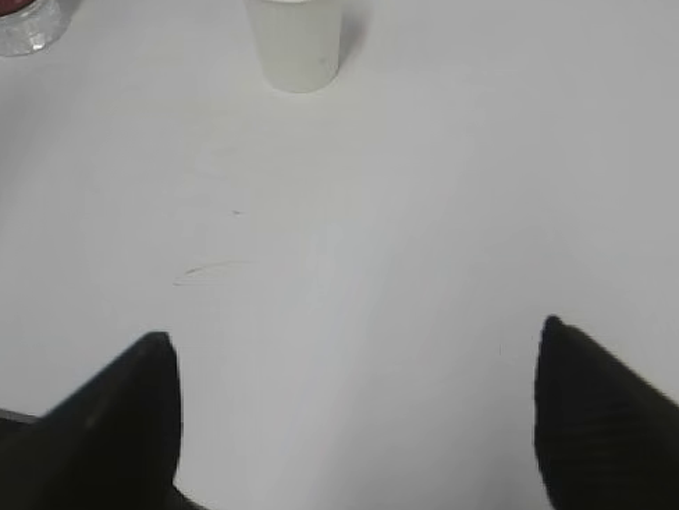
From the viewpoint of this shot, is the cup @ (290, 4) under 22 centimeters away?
nope
